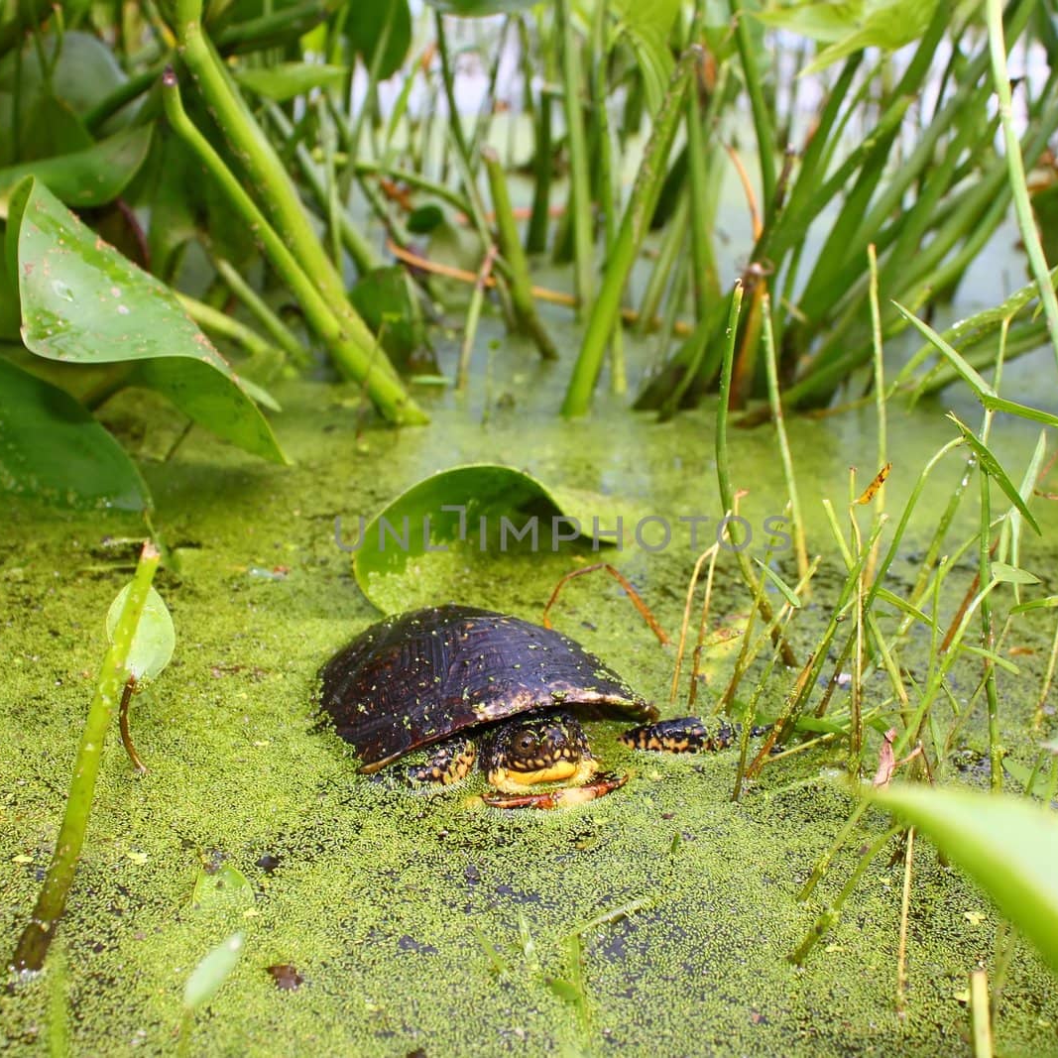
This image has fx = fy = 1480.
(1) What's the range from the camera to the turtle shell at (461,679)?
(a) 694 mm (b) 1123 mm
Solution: a
